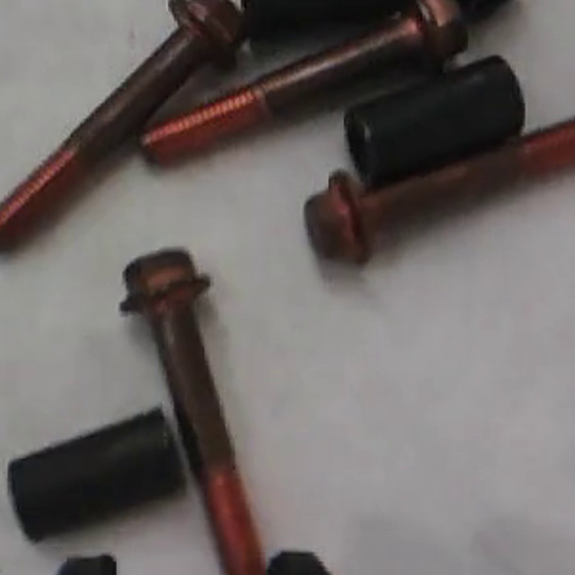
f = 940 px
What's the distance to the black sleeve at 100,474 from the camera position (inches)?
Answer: 7.5 inches
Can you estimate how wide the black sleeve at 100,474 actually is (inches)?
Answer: 0.7 inches
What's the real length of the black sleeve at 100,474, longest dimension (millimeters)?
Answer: 35 millimeters
